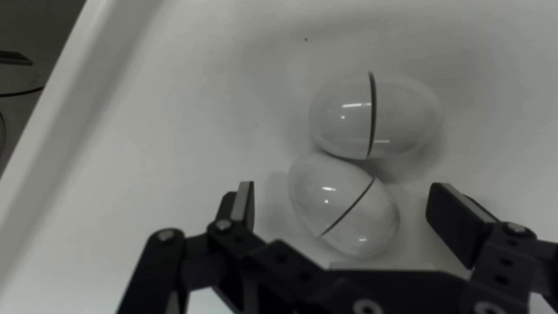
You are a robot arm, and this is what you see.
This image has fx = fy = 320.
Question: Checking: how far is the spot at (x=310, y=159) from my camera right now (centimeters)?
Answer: 15.8 cm

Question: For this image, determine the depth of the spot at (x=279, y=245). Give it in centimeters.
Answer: 9.9 cm

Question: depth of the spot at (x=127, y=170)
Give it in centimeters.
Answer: 19.6 cm

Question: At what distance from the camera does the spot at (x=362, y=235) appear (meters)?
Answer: 0.147 m

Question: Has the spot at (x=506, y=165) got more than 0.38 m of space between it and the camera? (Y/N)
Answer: N

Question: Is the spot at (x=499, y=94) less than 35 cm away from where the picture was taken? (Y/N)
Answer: Y

